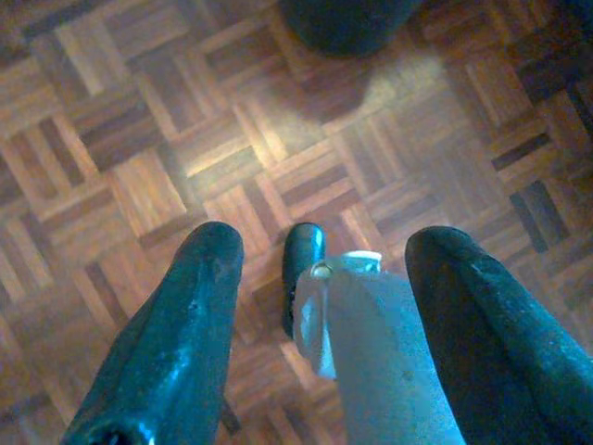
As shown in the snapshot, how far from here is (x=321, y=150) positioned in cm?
66.0

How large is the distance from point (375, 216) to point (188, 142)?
1.155 ft

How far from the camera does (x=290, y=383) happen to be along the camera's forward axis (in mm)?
654

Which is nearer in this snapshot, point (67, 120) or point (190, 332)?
point (190, 332)

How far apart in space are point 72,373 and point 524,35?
100.8 centimetres

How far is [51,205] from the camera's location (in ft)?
2.09

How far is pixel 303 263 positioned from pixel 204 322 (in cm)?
56.6

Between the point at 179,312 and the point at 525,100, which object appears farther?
the point at 525,100

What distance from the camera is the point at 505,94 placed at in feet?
2.23

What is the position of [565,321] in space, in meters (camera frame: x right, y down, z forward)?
(0.493, 0.181, 0.680)

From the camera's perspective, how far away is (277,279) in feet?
2.14

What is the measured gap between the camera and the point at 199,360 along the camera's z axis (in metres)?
0.06

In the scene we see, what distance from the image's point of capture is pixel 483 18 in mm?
678

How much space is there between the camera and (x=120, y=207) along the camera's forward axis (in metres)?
0.64

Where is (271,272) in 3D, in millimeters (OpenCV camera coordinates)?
(-45, 86, 652)

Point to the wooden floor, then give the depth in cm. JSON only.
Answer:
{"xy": [112, 120], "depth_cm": 64.0}

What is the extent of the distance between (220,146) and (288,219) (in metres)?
0.17

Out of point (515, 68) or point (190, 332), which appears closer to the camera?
point (190, 332)
